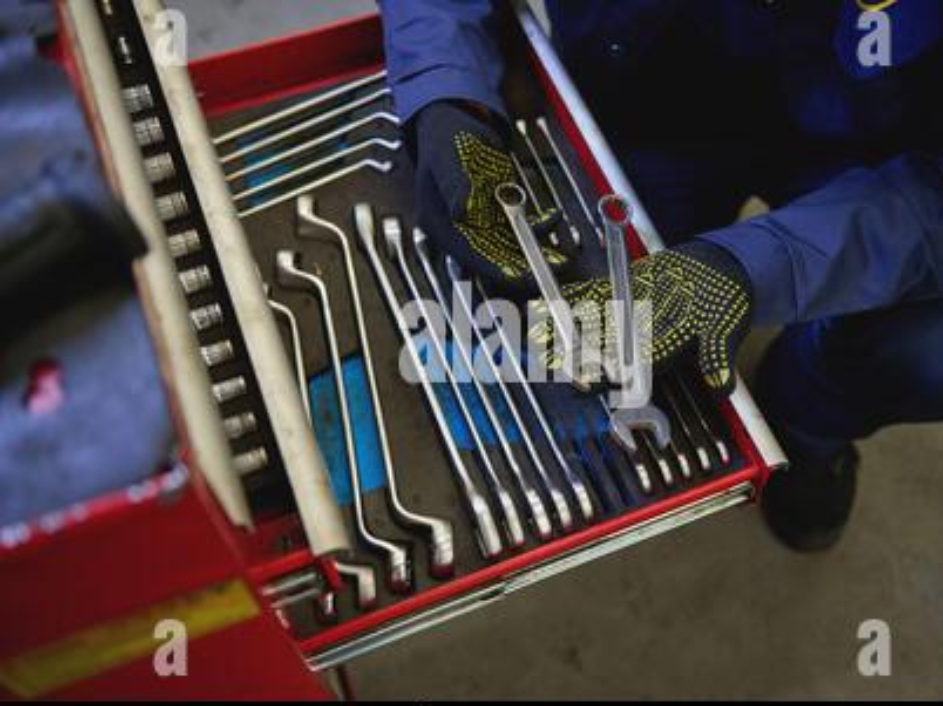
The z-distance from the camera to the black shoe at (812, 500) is 147.0 cm.
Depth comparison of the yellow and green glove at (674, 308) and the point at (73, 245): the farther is the yellow and green glove at (674, 308).
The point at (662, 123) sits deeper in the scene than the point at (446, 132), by 25.8 cm.
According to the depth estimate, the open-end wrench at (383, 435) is 102.3 cm from the camera.
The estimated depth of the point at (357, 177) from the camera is 113.4 cm.
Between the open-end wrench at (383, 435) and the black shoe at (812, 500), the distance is 60.4 cm.
